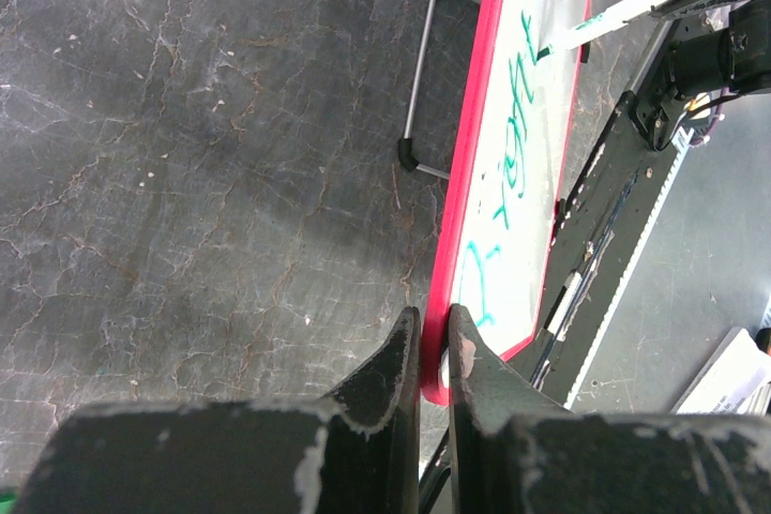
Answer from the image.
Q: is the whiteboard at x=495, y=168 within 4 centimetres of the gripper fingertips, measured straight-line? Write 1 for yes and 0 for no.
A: 0
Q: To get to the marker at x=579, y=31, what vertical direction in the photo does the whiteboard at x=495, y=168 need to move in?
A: up
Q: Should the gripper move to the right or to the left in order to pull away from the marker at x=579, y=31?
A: left
